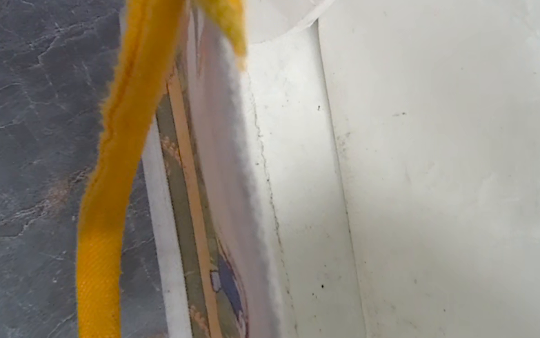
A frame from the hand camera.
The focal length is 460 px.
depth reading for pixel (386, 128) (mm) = 270
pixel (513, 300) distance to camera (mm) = 232
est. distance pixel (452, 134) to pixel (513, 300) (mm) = 83
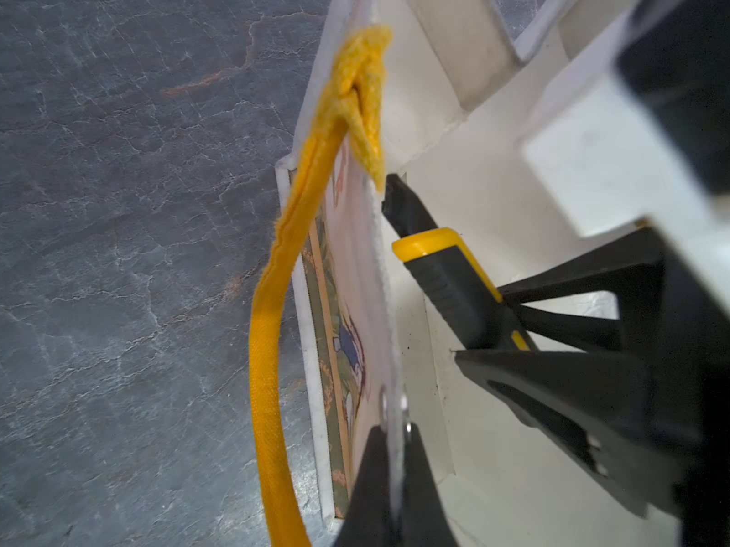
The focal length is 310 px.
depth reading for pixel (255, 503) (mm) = 269
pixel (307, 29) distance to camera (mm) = 321
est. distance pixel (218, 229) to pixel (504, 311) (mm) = 248
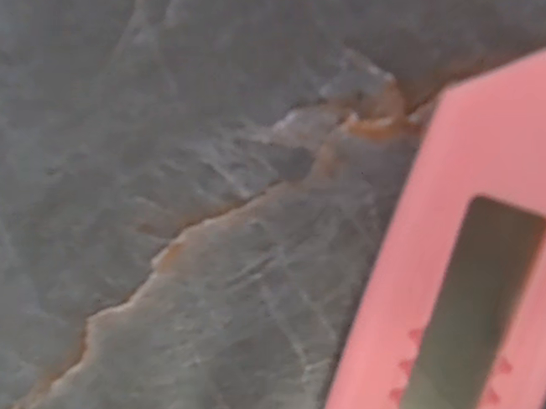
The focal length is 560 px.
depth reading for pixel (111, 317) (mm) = 91
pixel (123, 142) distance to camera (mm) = 85
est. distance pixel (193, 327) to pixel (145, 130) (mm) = 28
